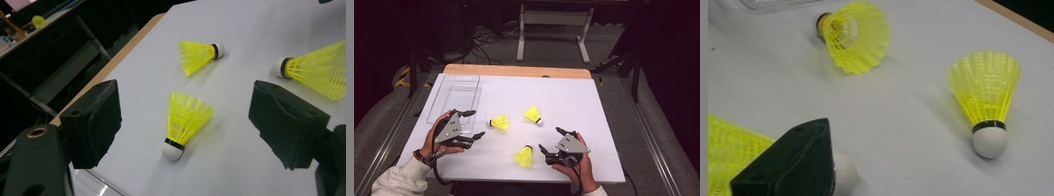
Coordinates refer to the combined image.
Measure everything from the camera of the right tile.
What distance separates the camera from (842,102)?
250mm

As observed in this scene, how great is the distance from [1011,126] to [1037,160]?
40 mm

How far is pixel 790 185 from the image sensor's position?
0.226 ft

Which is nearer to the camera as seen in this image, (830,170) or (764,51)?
(830,170)

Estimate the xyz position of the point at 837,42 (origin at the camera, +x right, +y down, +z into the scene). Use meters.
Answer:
(-0.039, -0.051, 0.286)

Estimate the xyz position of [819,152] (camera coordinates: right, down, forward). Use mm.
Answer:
(-17, 15, 83)

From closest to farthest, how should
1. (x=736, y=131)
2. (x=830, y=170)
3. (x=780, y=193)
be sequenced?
(x=780, y=193)
(x=830, y=170)
(x=736, y=131)

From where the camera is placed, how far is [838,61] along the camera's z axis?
0.907 ft

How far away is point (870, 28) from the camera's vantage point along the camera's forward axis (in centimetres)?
28.6

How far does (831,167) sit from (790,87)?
6.99 inches

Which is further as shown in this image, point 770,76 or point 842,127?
point 770,76

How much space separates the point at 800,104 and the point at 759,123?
0.03 meters

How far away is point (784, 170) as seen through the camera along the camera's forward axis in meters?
0.07

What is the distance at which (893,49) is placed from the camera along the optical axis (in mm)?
327

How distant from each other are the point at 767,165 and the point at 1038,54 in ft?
1.29

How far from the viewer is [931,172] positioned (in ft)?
0.67

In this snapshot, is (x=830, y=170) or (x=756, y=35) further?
(x=756, y=35)

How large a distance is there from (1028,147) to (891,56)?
0.17 m

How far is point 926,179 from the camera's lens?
201 millimetres

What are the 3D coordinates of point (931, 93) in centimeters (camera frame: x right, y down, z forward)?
(4.8, -0.4, 27.5)

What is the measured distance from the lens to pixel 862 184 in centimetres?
19.2

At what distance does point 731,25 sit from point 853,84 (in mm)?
143

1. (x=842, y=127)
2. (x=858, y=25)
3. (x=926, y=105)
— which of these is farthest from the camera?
(x=858, y=25)
